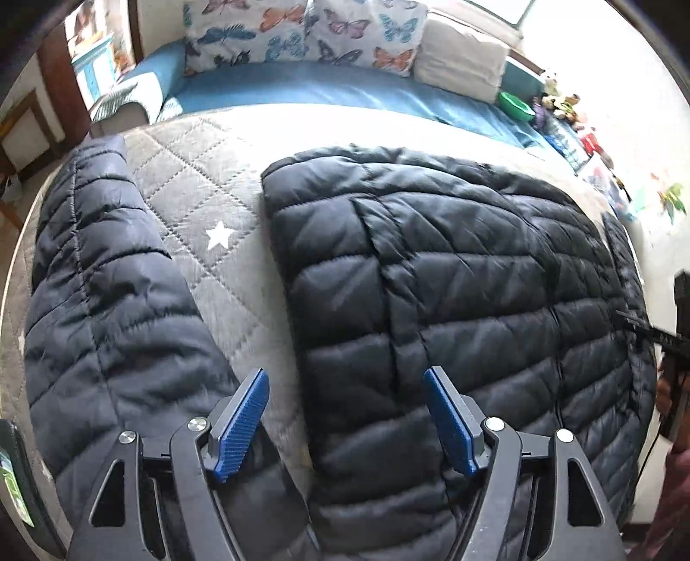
How far into the scene is the dark quilted jacket @ x=453, y=302, counting from the camera (mm)? Tell me briefly.
Roughly 165 mm from the viewpoint.
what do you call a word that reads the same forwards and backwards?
it's called a palindrome, like "level".
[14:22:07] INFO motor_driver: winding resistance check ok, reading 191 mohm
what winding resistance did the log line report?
the log reported a winding resistance of 191 mohm.
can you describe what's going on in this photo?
a dark puffy jacket is spread out on a grey quilted surface, with a pair of gripper fingers with blue pads reaching in from the bottom. behind it there's a blue seat with cushions, and some toys and odds and ends are piled up on the right. part of someone's hand and another dark device can be seen at the right edge.
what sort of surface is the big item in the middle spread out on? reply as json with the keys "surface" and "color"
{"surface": "quilted cover", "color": "grey"}
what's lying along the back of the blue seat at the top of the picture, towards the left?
cushions with a butterfly print
